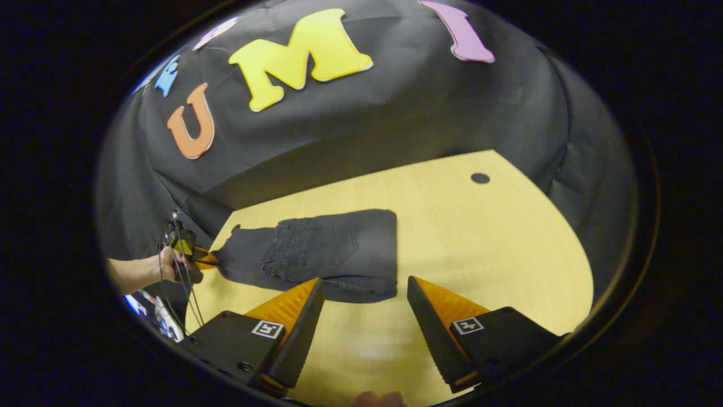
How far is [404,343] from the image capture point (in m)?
0.19

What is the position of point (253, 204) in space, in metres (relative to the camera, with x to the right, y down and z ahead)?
(-0.461, -0.015, 0.665)

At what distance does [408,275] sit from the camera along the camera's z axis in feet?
0.93

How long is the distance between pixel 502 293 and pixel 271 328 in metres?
0.31

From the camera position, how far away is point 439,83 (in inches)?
13.24

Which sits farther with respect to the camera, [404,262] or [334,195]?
[334,195]

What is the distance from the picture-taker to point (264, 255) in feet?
1.33

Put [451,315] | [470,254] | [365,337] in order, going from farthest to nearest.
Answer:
[470,254], [365,337], [451,315]

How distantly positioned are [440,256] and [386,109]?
1.340ft

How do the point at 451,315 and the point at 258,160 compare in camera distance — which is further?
the point at 258,160

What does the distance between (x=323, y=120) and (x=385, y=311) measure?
0.50m

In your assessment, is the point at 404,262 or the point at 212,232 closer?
the point at 404,262

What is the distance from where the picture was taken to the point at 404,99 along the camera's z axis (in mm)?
378

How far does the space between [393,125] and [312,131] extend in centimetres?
22.0

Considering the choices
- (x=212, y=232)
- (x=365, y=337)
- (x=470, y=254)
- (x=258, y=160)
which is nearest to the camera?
(x=365, y=337)

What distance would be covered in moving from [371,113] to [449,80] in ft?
0.82

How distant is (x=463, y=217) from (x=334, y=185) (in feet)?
1.34

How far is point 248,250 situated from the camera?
0.45m

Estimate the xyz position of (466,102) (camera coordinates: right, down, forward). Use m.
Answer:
(0.296, -0.343, 0.372)

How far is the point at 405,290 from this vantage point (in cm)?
26.1

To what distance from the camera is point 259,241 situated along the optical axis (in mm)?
464

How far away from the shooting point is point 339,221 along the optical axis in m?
0.36

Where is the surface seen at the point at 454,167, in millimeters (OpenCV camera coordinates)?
(275, -137, 481)
